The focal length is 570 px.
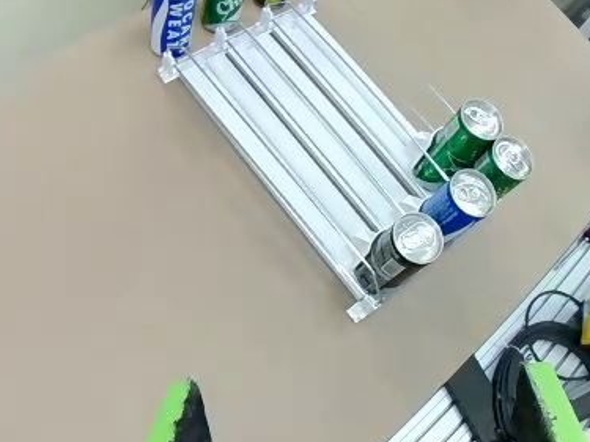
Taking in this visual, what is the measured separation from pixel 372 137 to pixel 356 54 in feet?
0.449

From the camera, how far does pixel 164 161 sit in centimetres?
63.1

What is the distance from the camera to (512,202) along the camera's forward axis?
0.726 m

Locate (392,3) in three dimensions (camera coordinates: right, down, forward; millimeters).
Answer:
(146, -331, 817)

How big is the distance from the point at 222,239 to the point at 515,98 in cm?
49.7

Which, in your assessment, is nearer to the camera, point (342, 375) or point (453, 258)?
point (342, 375)

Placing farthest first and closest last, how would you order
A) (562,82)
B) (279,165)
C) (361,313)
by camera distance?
(562,82)
(279,165)
(361,313)

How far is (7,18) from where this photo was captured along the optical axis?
1.678 m

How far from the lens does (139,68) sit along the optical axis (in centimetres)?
67.0

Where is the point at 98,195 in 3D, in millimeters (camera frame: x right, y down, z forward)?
(-214, -28, 598)

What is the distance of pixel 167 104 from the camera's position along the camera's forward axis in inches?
25.97

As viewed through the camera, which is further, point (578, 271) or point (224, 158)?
point (578, 271)

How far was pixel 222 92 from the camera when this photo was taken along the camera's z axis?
2.220ft

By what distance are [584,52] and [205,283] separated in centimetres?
78.1

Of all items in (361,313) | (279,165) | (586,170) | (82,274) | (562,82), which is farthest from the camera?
(562,82)

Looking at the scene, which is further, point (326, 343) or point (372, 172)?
point (372, 172)

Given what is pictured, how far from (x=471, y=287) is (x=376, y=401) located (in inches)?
7.36

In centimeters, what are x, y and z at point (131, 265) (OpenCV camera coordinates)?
(-17.1, 4.5, 57.8)

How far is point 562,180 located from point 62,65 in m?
0.698

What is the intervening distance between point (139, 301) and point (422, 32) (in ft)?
1.833

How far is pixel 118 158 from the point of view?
2.032ft

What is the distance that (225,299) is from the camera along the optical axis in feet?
1.932

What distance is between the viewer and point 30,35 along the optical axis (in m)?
1.672
